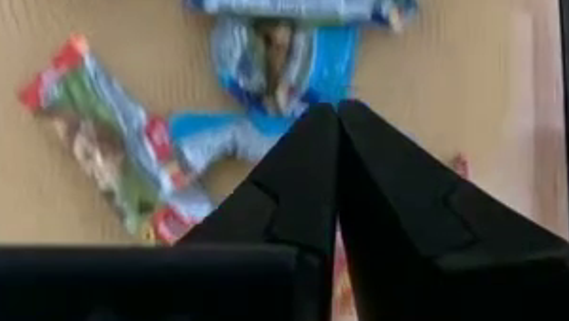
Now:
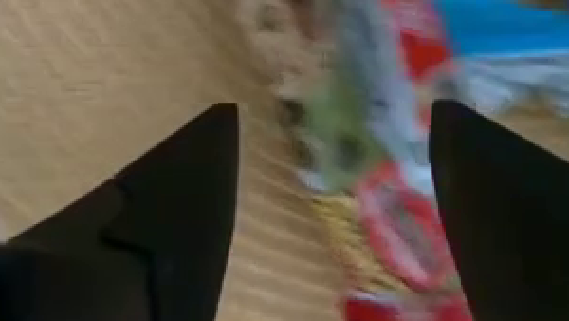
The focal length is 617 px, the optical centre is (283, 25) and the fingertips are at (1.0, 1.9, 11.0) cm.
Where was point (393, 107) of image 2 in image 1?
[161, 180]
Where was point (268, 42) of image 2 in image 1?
[90, 164]
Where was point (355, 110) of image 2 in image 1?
[141, 185]
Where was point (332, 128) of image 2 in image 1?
[132, 196]
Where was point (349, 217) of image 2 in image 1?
[154, 242]
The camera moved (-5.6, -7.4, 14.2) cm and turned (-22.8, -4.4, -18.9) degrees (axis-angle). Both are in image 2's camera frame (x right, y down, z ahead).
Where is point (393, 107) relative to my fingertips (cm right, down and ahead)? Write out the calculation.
Same point in image 1: (161, 180)
Lens distortion: small
Corrected for the turn = (161, 180) rotated by (22.8, 4.4, 18.9) degrees = (208, -105)
Parallax in y = -105 - 107 = -212 px
Pixels from centre = -105 - 25 = -130 px
Depth = (focal length × move down - pixels from centre × move ahead) / parallax = (617 × (-7.4) - (-130) × 14.2) / (-212) = (-4565.8 - (-1846)) / (-212) = -2719.8 / (-212) = 12.8 cm
Right of the camera = (x - centre x) × depth / focal length = (393 - 283) × 12.8 / 617 = 2.3 cm
Down from the camera = (y - centre y) × depth / focal length = (107 - 25) × 12.8 / 617 = 1.7 cm
Offset = (right, down, depth) - fingertips = (2.3, 1.7, 12.8) - (1.0, 1.9, 11.0) = (1.3, -0.2, 1.8) cm
Between the fingers? no
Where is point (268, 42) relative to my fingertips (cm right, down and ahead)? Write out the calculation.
Same point in image 1: (90, 164)
Lens distortion: small
Corrected for the turn = (90, 164) rotated by (22.8, 4.4, 18.9) degrees = (145, -143)
Parallax in y = -143 - 42 = -185 px
Pixels from centre = -143 - 25 = -168 px
Depth = (focal length × move down - pixels from centre × move ahead) / parallax = (617 × (-7.4) - (-168) × 14.2) / (-185) = (-4565.8 - (-2385.6)) / (-185) = -2180.2 / (-185) = 11.8 cm
Right of the camera = (x - centre x) × depth / focal length = (268 - 283) × 11.8 / 617 = -0.3 cm
Down from the camera = (y - centre y) × depth / focal length = (42 - 25) × 11.8 / 617 = 0.3 cm
Offset = (right, down, depth) - fingertips = (-0.3, 0.3, 11.8) - (1.0, 1.9, 11.0) = (-1.3, -1.6, 0.8) cm
Between the fingers? maybe
